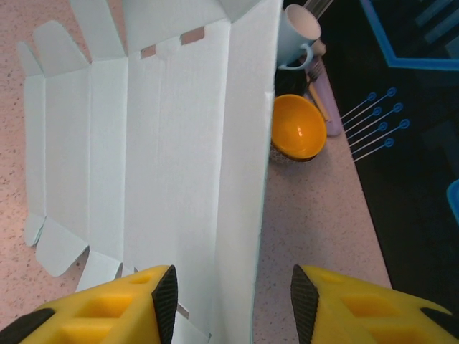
Turning the camera which way, left or right, would fail to move the paper box at x=147, y=137 toward the centre of the frame?
=> right
To put the paper box at x=147, y=137 at the image centre by sliding the object itself, should it move left or right?
=> right
